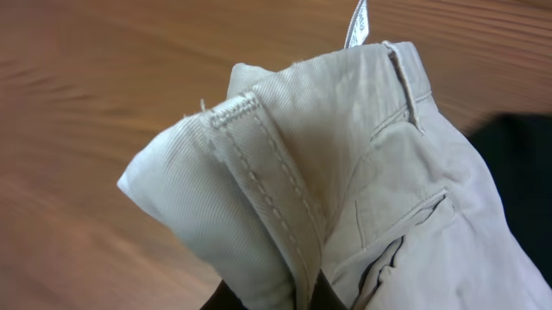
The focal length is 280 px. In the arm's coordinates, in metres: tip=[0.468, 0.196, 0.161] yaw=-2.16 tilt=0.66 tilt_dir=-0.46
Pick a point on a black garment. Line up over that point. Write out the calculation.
Black garment: pixel (512, 140)
Spot straight below the gripper: (292, 231)
Offset right in the picture ≈ 0.197 m
Offset up in the picture ≈ 0.081 m
Picture right, in the arm's axes = (cos(yaw), sin(yaw)) = (cos(-2.16), sin(-2.16)) = (-0.556, -0.831)
Picture up, in the arm's axes = (-sin(yaw), cos(yaw)) = (0.831, -0.556)
Move = offset right × picture right + offset up × picture up = 0.197 × (-0.556, -0.831) + 0.081 × (0.831, -0.556) = (-0.042, -0.209) m
New position = tip + move = (0.468, 0.196) + (-0.042, -0.209) = (0.426, -0.013) m
Distance to move = √((-0.042)² + (-0.209)²) = 0.213 m
Lined up before moving (within 0.02 m)? 0.213 ≥ 0.02, so no
